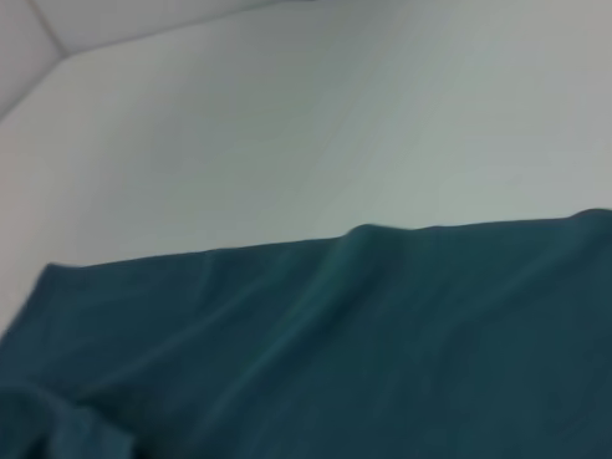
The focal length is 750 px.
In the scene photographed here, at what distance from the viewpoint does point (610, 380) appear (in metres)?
0.364

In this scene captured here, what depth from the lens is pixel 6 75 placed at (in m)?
1.082

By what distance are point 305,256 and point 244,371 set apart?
0.106 metres

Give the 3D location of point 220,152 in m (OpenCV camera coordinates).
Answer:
(-0.082, -0.075, 0.729)

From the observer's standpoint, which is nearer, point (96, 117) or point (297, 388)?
point (297, 388)

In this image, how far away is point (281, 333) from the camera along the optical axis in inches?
18.84

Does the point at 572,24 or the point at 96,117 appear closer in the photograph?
the point at 572,24

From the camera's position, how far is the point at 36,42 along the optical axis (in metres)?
1.116

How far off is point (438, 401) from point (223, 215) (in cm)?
29.8

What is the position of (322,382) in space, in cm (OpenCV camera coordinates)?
(1.0, 8.8, 43.2)

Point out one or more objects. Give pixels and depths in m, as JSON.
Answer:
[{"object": "shirt", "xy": [380, 381], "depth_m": 0.417}]

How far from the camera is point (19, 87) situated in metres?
1.097

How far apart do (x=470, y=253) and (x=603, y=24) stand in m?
0.292

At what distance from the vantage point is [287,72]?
2.680 ft

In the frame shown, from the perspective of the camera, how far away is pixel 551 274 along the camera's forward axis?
0.432m

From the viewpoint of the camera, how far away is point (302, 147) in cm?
67.2

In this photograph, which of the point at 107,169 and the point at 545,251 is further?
the point at 107,169

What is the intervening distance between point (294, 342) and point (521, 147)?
0.729 feet
